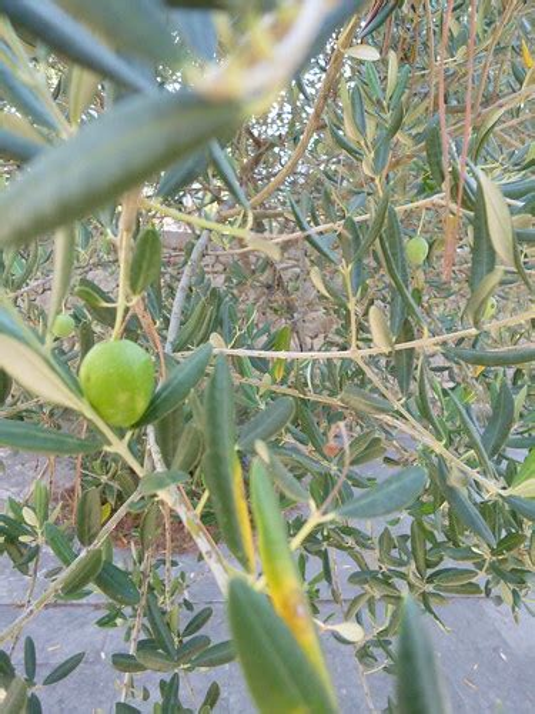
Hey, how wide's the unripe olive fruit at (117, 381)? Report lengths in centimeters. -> Roughly 1.6 centimeters.
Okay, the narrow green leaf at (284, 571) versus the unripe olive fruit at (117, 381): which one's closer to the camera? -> I'd say the narrow green leaf.
